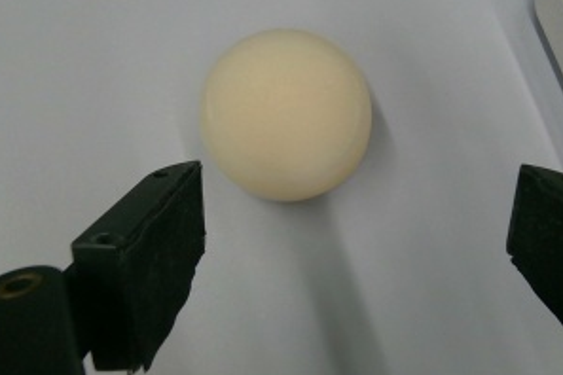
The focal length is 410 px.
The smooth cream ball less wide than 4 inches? yes
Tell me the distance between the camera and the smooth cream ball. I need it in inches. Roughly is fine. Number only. 6
